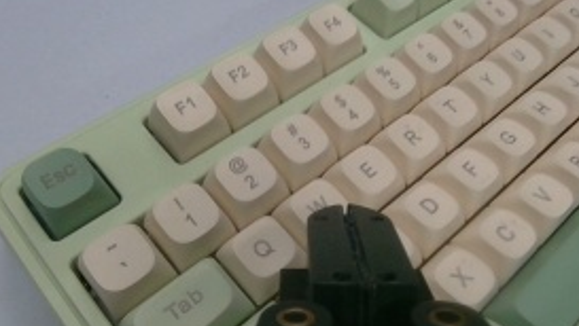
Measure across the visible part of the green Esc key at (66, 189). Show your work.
Physical span ≈ 1.9 cm
Opposite edges: (45, 156), (86, 220)
Apparent span = √((86 − 45)² + (220 − 156)²) = 76 px
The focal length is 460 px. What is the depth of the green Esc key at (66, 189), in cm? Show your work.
Distance = focal length × physical span / apparent span = 460 × 1.9 / 76 = 11.5 cm
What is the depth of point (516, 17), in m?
0.165
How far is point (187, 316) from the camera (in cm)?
10.5
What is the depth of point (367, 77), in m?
0.141
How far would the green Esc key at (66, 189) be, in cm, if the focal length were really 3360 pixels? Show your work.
Distance = focal length × physical span / apparent span = 3360 × 1.9 / 76 = 84.0 cm
